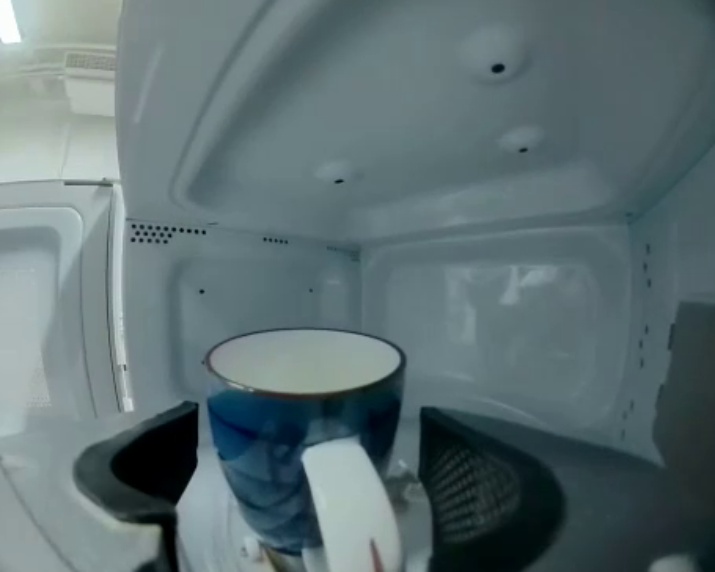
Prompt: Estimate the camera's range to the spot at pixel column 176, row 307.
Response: Looks like 16.0 centimetres.

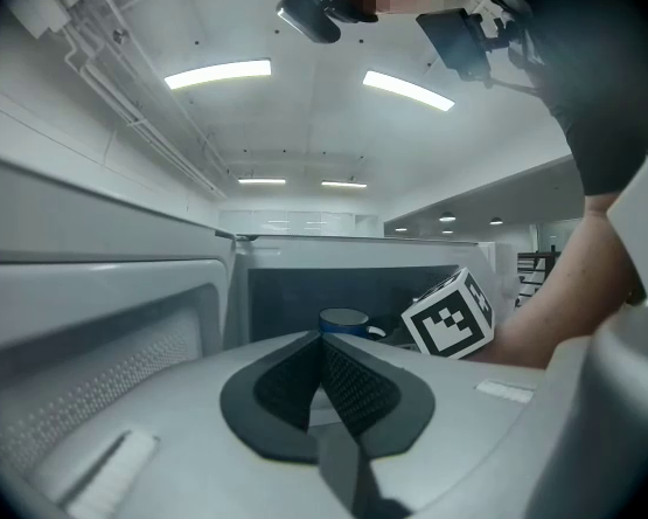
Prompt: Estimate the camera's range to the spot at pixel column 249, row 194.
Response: Looks like 543.6 centimetres.

